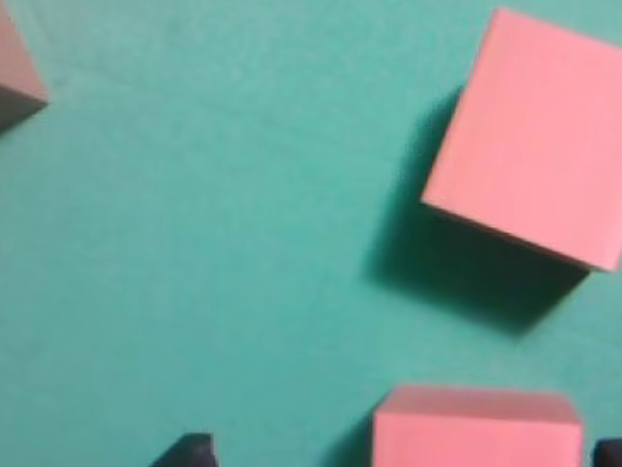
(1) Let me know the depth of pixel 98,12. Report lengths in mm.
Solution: 166 mm
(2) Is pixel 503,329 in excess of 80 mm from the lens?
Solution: yes
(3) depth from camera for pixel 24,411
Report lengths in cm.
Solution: 16.5 cm
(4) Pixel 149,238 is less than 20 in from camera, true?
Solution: yes
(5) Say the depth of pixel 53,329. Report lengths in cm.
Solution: 16.5 cm
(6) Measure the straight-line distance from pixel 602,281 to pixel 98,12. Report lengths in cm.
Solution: 10.6 cm
